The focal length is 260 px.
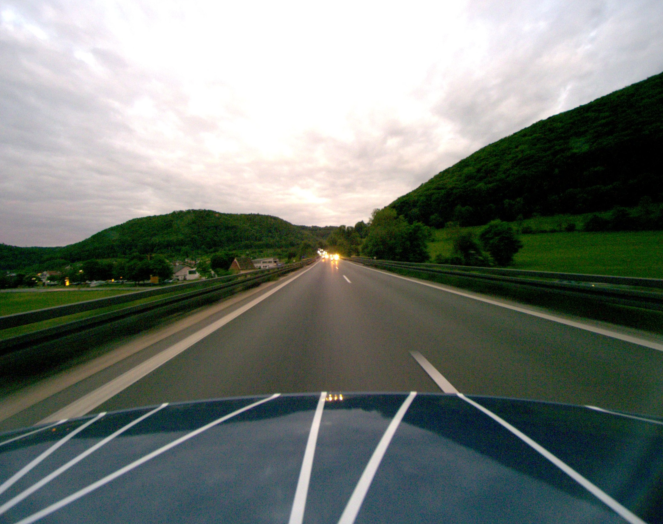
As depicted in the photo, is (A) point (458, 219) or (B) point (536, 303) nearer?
(B) point (536, 303)

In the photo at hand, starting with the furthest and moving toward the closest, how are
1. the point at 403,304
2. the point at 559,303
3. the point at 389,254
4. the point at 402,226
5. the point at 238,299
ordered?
the point at 389,254 > the point at 402,226 > the point at 238,299 > the point at 403,304 > the point at 559,303

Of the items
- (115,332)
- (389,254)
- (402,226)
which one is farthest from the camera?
(389,254)

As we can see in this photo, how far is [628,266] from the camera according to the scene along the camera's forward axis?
67277 millimetres

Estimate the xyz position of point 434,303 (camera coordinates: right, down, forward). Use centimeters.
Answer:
(366, 148, 954)

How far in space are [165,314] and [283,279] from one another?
1460cm

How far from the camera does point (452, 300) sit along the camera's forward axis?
999 cm

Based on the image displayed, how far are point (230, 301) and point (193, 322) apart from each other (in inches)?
138

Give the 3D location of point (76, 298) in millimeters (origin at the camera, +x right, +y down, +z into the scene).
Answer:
(-73073, 10330, 73881)

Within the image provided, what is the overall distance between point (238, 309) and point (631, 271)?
85.1 metres

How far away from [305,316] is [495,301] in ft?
21.9

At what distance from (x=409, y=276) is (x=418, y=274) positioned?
119 inches

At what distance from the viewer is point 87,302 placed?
2360 inches

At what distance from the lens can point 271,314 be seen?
319 inches

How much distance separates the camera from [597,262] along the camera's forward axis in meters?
76.7

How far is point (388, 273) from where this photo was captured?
25.6 m

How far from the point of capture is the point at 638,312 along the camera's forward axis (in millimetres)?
5113

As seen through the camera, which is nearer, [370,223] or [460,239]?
[370,223]

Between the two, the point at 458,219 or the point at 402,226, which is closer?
the point at 402,226

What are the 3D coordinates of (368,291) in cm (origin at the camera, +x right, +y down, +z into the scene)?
(180, 146, 1303)

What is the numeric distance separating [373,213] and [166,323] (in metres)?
68.1

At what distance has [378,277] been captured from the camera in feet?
68.5

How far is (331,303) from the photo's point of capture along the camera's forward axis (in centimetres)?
1022
